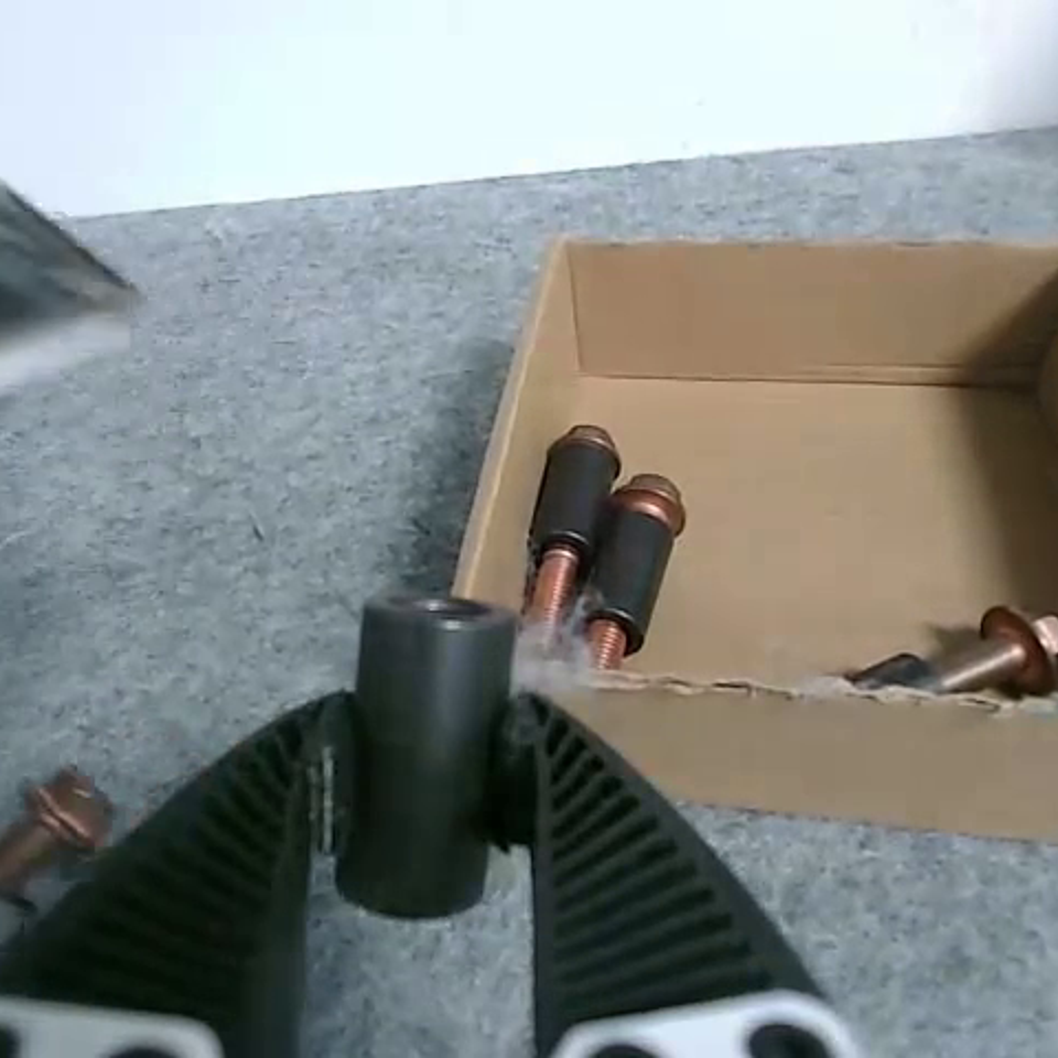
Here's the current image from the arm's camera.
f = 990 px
Width-wise, the upright black sleeve comes in at 0.017m.
The true length of the upright black sleeve, not its pixel size, is 0.038m.
The range from the camera to the upright black sleeve is 0.117m.
